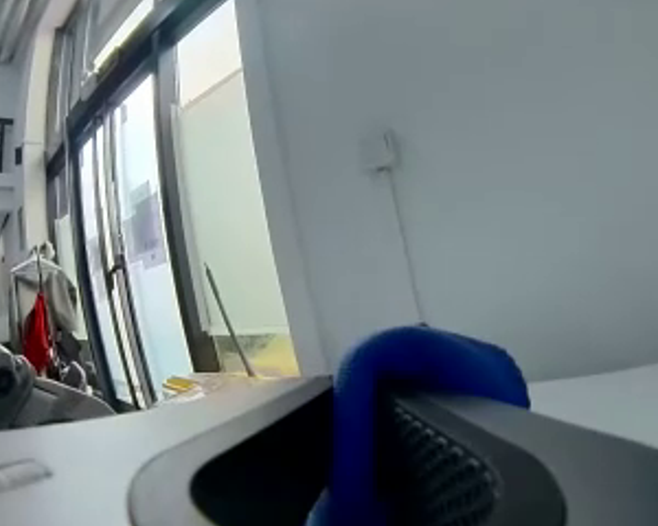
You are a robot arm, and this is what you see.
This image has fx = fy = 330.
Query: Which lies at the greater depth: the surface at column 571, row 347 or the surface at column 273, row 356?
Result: the surface at column 273, row 356
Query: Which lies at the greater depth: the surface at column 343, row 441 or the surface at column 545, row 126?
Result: the surface at column 545, row 126
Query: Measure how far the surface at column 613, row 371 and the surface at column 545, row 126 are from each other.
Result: around 0.504 meters
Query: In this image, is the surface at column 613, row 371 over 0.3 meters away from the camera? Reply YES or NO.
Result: YES
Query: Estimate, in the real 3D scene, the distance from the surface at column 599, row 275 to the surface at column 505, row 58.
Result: around 0.469 meters
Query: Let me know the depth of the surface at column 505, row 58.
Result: around 0.539 meters
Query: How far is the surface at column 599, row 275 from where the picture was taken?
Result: around 0.515 meters
